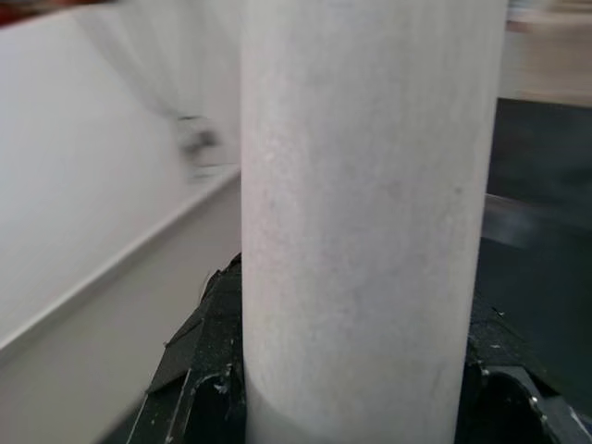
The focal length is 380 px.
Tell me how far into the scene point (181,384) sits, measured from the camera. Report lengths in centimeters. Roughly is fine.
In camera coordinates, point (181,384) has a depth of 6 cm.
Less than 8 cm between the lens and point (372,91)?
Yes
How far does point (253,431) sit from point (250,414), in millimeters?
Point (253,431) lies at a distance from point (250,414) of about 3 mm.
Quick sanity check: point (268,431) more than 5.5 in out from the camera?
No
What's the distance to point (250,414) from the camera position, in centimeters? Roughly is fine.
Point (250,414) lies at roughly 6 cm from the camera.
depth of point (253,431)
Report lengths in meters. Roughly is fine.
Point (253,431) appears at a camera distance of 0.06 m.
